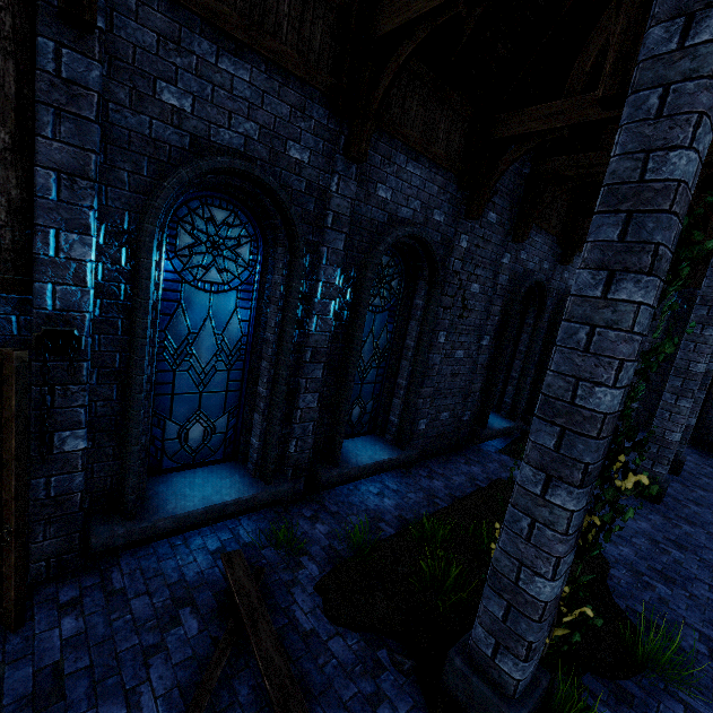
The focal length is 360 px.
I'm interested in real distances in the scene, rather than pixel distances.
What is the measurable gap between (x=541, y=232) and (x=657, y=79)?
7.57 meters

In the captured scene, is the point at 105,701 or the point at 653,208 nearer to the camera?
the point at 653,208

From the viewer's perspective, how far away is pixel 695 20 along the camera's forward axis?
222 cm

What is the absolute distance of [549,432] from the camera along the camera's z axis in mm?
2818

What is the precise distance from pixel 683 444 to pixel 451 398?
7.55 m

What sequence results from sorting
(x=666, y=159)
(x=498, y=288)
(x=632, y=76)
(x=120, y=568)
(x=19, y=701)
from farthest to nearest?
(x=498, y=288) → (x=120, y=568) → (x=19, y=701) → (x=632, y=76) → (x=666, y=159)

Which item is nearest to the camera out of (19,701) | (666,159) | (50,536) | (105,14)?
(666,159)

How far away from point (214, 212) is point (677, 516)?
1087 centimetres

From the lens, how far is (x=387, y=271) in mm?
6631

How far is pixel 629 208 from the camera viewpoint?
2.46 meters

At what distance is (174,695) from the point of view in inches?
122

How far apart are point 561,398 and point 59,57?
487 cm

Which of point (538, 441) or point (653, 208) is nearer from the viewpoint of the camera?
point (653, 208)

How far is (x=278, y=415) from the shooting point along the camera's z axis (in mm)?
5058

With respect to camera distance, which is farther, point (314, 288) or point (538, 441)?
point (314, 288)

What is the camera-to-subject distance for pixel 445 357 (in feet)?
25.9

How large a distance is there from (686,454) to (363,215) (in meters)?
14.7

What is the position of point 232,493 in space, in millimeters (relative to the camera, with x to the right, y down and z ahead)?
(-1689, 1858, 4930)

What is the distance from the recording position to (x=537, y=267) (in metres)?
9.60

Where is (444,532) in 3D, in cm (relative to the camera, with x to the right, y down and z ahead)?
(138, 276, 566)

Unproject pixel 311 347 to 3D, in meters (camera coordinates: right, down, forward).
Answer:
(-0.67, -0.14, 5.38)

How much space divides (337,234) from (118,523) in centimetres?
446

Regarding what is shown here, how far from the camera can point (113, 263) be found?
3.62m
